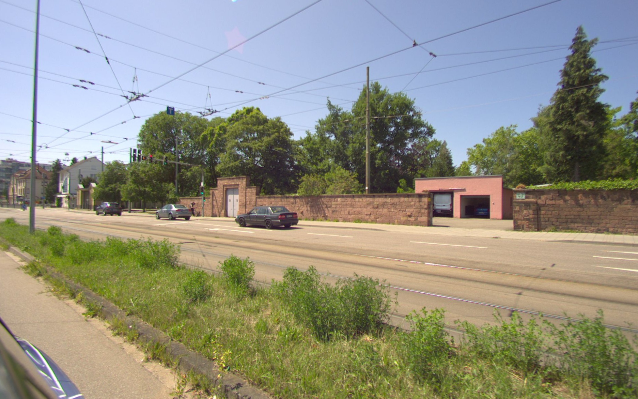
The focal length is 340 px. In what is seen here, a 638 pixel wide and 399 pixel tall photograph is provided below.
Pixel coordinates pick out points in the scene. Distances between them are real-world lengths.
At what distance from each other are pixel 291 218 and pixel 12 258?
12.7m

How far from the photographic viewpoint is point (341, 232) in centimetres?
1876

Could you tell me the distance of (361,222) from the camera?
2313 cm

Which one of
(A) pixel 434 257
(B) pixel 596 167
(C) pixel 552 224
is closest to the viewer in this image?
(A) pixel 434 257

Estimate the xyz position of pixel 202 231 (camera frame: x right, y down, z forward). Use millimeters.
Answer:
(-7274, 1915, 21155)

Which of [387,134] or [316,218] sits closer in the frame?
[316,218]

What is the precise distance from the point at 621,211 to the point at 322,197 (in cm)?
1672

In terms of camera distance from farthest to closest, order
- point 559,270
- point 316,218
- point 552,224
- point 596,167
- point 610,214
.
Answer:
point 596,167, point 316,218, point 552,224, point 610,214, point 559,270

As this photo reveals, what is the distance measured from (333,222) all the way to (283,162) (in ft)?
55.5

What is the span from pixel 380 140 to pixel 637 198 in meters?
28.4

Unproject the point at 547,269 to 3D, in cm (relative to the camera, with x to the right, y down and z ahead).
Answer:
(546, 161, 815)

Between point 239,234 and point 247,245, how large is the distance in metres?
6.18

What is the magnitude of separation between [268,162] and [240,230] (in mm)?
19212

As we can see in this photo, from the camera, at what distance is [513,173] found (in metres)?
78.4

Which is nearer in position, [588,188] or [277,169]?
[588,188]

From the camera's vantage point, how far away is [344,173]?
2752 centimetres

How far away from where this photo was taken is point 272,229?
21.3 m

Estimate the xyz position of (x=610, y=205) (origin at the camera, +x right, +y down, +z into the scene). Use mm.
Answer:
(12755, 261, 14947)

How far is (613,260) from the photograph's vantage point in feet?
31.4

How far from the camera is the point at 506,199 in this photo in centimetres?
3445

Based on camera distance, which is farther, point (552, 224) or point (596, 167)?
point (596, 167)

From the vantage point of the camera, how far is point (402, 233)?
17495 mm

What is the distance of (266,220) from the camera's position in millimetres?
21112
